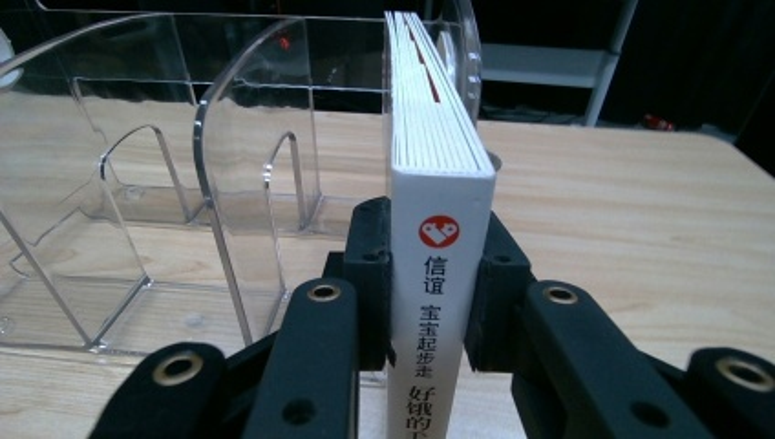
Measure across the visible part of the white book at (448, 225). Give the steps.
Physical span ~ 1.7 cm
Opposite edges: (392, 226), (488, 225)
Apparent span = sqrt((488 - 392)**2 + (226 - 225)**2) = 96 px
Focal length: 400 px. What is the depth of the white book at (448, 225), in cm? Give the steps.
Distance from the camera = focal length * physical span / apparent span = 400 * 1.7 / 96 = 7.1 cm
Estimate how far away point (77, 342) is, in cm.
19.7
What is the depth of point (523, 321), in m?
0.07
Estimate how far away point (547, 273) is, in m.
0.24
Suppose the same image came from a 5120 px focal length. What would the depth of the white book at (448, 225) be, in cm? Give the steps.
Distance from the camera = focal length * physical span / apparent span = 5120 * 1.7 / 96 = 90.7 cm
